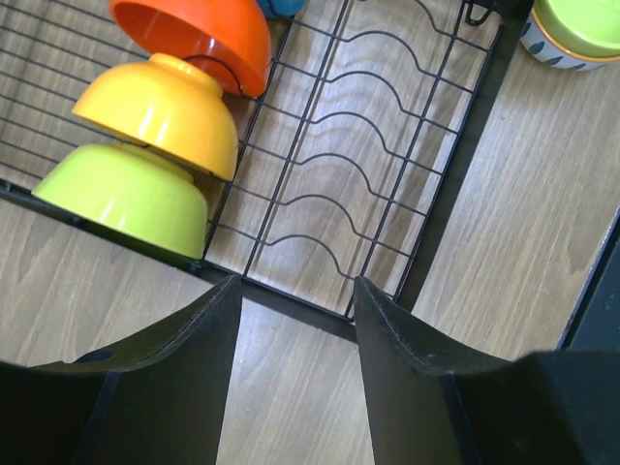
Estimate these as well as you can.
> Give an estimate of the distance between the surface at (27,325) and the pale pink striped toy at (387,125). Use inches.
I can't tell, because I don't see any pale pink striped toy.
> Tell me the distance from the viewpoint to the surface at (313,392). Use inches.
About 13.4 inches.
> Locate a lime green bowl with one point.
(126,194)
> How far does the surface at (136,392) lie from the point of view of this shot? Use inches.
It's 2.4 inches away.
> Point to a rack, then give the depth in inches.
(387,145), 13.0 inches
